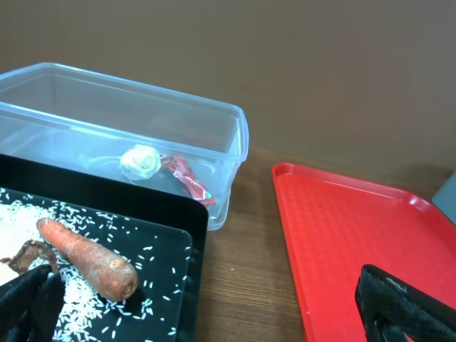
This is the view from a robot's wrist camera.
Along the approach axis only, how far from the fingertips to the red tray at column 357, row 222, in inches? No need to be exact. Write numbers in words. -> twelve inches
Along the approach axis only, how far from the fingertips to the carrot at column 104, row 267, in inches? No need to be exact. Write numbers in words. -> five inches
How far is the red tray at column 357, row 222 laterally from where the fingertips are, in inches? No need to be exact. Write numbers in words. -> nine inches to the right
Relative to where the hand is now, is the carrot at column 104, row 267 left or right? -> left
